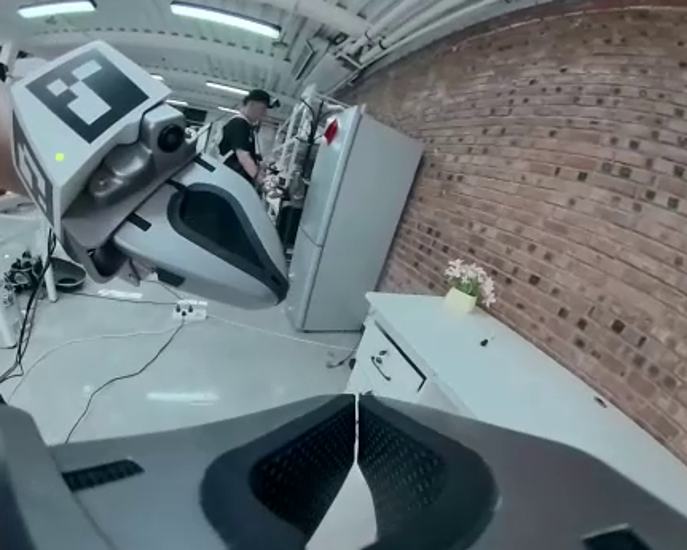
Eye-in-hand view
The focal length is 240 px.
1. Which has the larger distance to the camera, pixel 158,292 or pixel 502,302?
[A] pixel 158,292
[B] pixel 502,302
A
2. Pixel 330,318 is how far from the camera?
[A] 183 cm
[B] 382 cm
A
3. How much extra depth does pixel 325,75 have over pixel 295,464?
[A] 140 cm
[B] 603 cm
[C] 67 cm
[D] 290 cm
D
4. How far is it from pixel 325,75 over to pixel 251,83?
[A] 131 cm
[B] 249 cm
B
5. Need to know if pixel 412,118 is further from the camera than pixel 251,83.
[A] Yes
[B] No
B
